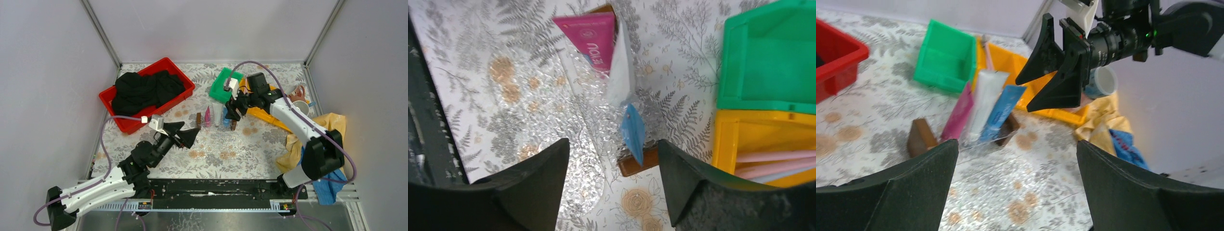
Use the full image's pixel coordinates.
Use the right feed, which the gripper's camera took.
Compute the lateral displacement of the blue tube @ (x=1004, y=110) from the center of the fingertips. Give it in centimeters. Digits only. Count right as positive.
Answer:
-2.9
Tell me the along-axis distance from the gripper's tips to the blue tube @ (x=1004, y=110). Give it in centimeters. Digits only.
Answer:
16.6
